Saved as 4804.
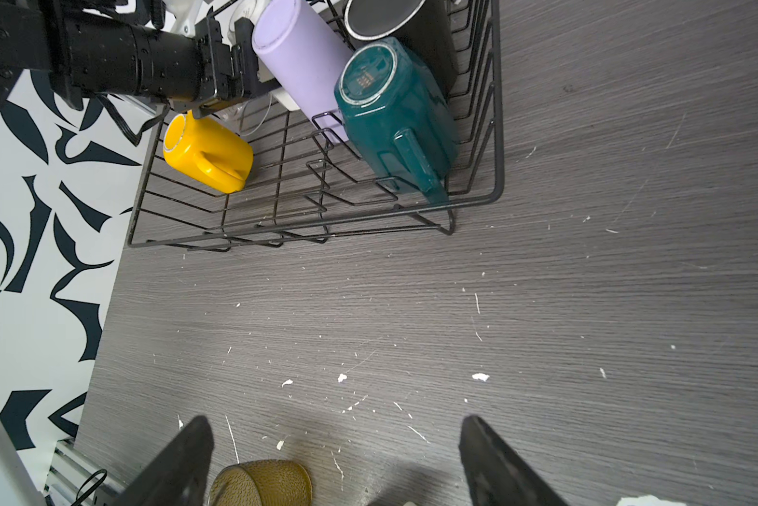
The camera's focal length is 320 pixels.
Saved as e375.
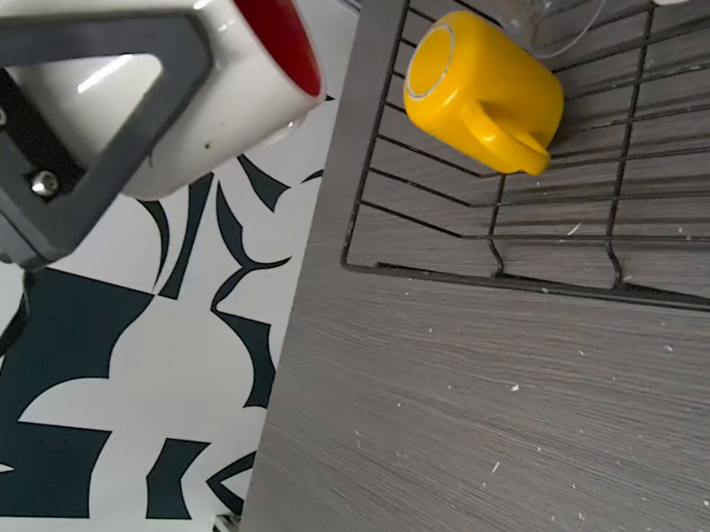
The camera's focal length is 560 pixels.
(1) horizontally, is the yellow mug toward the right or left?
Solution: Right.
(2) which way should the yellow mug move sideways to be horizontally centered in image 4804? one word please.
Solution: Right.
